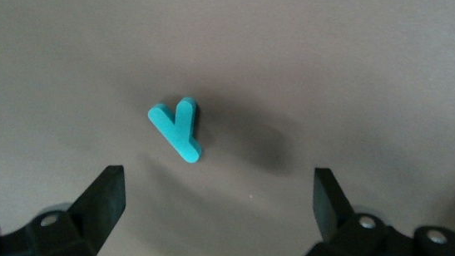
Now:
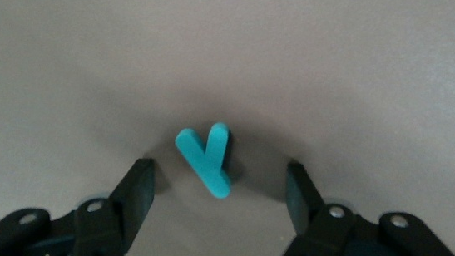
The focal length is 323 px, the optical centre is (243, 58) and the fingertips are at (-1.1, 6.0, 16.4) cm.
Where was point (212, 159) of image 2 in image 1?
[181, 129]
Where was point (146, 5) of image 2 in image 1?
out of view
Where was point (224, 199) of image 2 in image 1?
[195, 163]
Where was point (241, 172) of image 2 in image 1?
[212, 140]
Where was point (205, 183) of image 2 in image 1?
[176, 149]
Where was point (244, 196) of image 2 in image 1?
[217, 160]
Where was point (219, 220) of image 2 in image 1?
[191, 181]
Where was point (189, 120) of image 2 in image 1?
[161, 93]
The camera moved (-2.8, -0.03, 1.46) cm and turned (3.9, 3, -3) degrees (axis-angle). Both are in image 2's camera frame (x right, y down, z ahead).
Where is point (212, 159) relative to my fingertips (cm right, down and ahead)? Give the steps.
In image 1: (181, 129)
Lens distortion: small
With the camera's turn undone = (181, 129) rotated by (-3.9, -3, 3) degrees = (158, 150)
Disparity in x = 158 - 212 = -54 px
Pixels from centre = 158 - 243 = -85 px
Depth = (focal length * move right - pixels from centre * move ahead) / disparity = (323 * (-2.8) - (-85) * 1.46) / (-54) = (-904.4 - (-124.1)) / (-54) = -780.3 / (-54) = 14.4 cm
Right of the camera = (x - centre x) * depth / focal length = (212 - 243) * 14.4 / 323 = -1.4 cm
Down from the camera = (y - centre y) * depth / focal length = (159 - 58) * 14.4 / 323 = 4.5 cm
Offset = (right, down, depth) - fingertips = (-1.4, 4.5, 14.4) - (-1.1, 6.0, 16.4) = (-0.3, -1.5, -2.0) cm
Would the fingertips close on that exact spot? maybe
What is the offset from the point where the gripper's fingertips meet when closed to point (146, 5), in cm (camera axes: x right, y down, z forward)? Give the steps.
In image 1: out of view, so can't triangulate
Depth ~ 14.4 cm
Right of the camera = (x - centre x) * depth / focal length = (146 - 243) * 14.4 / 323 = -4.3 cm
Down from the camera = (y - centre y) * depth / focal length = (5 - 58) * 14.4 / 323 = -2.4 cm
Offset = (right, down, depth) - fingertips = (-4.3, -2.4, 14.4) - (-1.1, 6.0, 16.4) = (-3.2, -8.4, -2.0) cm
Would the fingertips close on that exact spot? no
